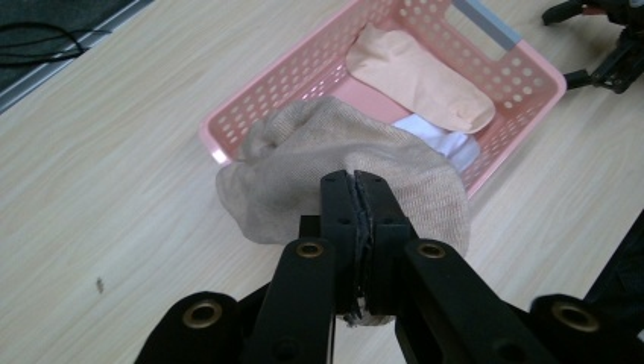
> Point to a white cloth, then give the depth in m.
444,140, 0.354 metres
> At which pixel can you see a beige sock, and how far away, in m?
334,166, 0.132 metres
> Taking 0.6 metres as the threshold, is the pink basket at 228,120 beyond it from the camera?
Nope
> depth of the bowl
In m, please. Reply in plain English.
I can't spot any bowl.
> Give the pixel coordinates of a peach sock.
421,75
